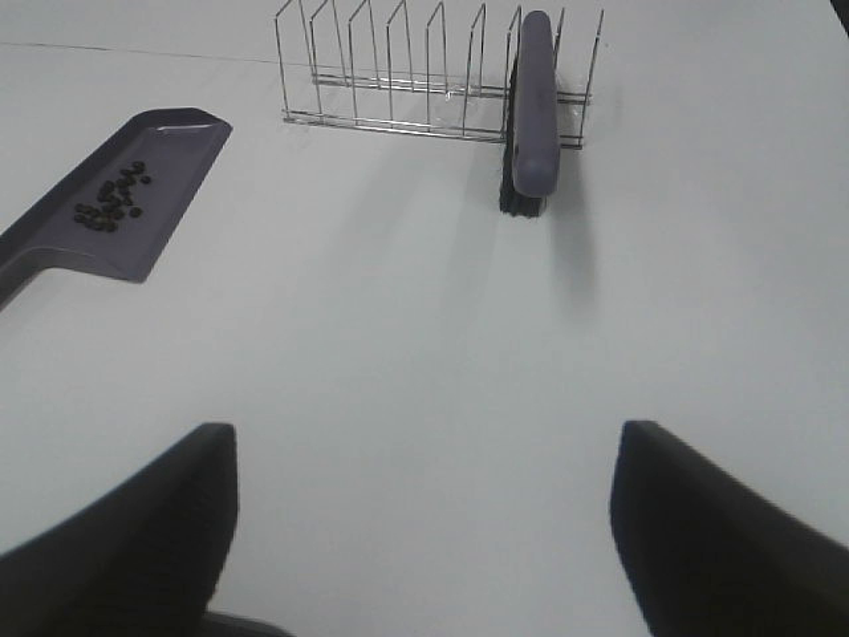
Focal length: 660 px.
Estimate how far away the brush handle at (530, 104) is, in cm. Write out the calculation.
Real size ≈ 2.7 cm
Edge pixels: (515, 104), (556, 104)
Size in the image = 556 - 515 = 41 px
Depth = focal length × real size / size in the image = 660 × 2.7 / 41 = 43.5 cm
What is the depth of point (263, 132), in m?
0.655
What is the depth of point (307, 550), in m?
0.369
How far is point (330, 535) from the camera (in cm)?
37.4
